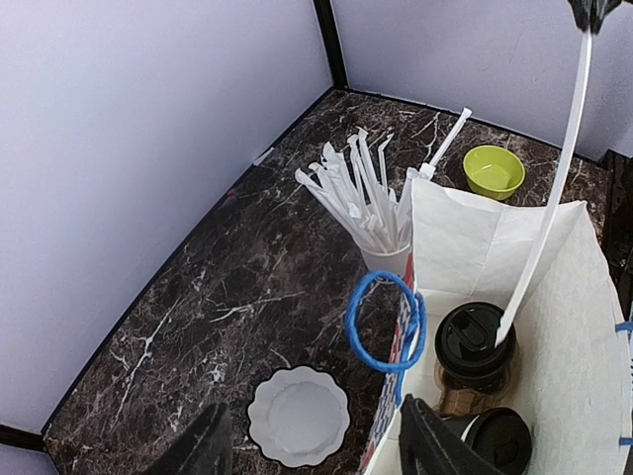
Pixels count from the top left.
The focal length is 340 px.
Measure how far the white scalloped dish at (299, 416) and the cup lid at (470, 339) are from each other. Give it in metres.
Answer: 0.248m
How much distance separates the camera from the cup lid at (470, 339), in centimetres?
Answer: 30.9cm
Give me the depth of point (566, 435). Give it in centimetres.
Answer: 18.2cm
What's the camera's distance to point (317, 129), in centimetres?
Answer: 76.6cm
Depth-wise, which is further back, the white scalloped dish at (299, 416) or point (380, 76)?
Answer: point (380, 76)
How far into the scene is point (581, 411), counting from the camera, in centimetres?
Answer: 17.2cm
